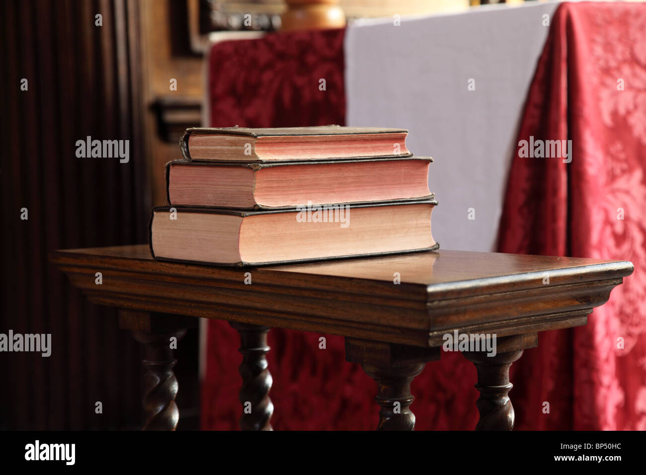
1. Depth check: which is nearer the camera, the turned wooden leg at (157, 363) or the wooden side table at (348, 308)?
wooden side table
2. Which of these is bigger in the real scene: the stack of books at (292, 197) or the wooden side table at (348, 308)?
wooden side table
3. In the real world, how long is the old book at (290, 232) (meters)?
0.28
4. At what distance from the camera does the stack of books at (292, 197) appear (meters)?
1.37
